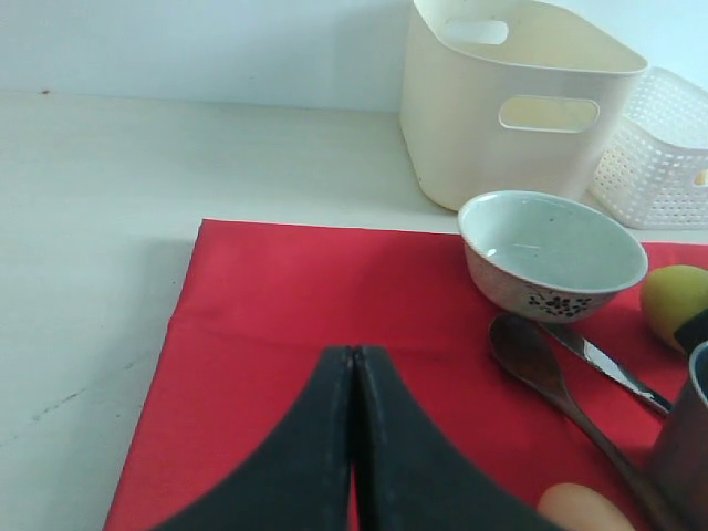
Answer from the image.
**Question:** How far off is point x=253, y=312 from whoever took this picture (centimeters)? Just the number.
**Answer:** 35.6

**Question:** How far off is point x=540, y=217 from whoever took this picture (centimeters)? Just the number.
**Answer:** 41.9

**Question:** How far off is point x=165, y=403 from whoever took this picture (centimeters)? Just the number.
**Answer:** 29.4

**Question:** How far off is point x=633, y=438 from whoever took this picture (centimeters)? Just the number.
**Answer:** 30.8

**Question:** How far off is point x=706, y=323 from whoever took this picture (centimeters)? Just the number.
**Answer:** 32.8

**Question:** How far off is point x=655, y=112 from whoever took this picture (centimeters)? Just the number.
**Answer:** 65.6

